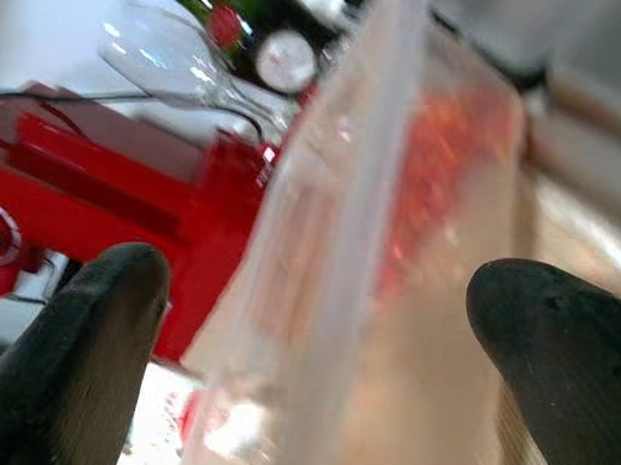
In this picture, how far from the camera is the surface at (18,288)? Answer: 467 millimetres.
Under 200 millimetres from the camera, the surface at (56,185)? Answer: Nope.
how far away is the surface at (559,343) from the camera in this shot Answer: 73 millimetres.
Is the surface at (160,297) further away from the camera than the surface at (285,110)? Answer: Nope.
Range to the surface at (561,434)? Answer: 75 millimetres.
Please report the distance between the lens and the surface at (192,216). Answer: 444 millimetres.
